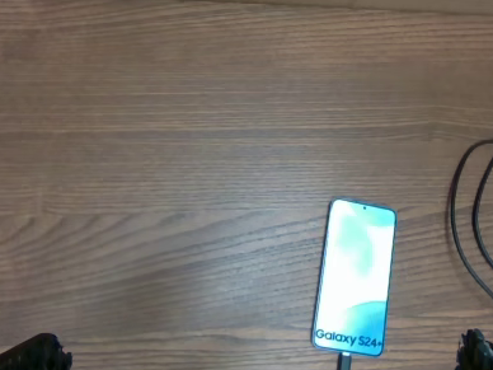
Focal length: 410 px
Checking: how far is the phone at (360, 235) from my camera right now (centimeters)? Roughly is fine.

The phone at (360, 235) sits about 45 centimeters away.

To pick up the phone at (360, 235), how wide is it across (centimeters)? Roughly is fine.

The phone at (360, 235): about 8 centimeters.

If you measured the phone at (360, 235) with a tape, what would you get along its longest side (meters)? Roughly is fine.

Approximately 0.16 meters.

